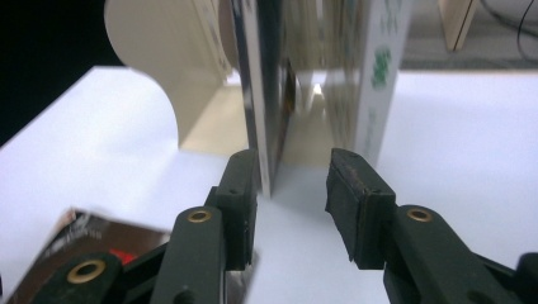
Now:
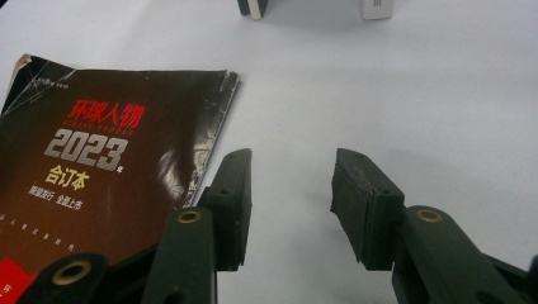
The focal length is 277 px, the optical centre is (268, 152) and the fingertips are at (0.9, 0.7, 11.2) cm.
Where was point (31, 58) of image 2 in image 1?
[75, 215]
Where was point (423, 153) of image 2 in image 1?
out of view
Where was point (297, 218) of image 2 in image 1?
out of view
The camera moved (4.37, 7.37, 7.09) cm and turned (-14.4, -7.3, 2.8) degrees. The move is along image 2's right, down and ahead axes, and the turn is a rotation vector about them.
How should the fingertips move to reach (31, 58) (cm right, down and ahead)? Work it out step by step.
In image 1: (75, 215)
Lens distortion: small
With the camera's turn undone = (75, 215) rotated by (14.4, 7.3, -2.8) degrees = (129, 150)
Shift in x = 129 − 31 = 98 px
Pixels from centre = 129 − 268 = -139 px
Depth = (focal length × move right − pixels from centre × move ahead) ÷ shift = (277 × 4.37 − (-139) × 7.09) ÷ 98 = (1210.49 − (-985.51)) ÷ 98 = 2196 ÷ 98 = 22.4 cm
Right of the camera ≈ -19.4 cm
Down from the camera ≈ -7.7 cm
From the fingertips = (right, down, depth) − fingertips = (-19.4, -7.7, 22.4) − (0.9, 0.7, 11.2) = (-20.3, -8.4, 11.2) cm
Between the fingers? no
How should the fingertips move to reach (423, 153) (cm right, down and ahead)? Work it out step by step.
In image 1: out of view, so can't triangulate
Estimated depth ≈ 12.3 cm
Right of the camera = (x − centre x) × depth ÷ focal length = (423 − 268) × 12.3 ÷ 277 = 6.9 cm
Down from the camera = (y − centre y) × depth ÷ focal length = (153 − 152) × 12.3 ÷ 277 = 0.0 cm
From the fingertips = (right, down, depth) − fingertips = (6.9, 0.0, 12.3) − (0.9, 0.7, 11.2) = (6.0, -0.7, 1.1) cm
Between the fingers? no
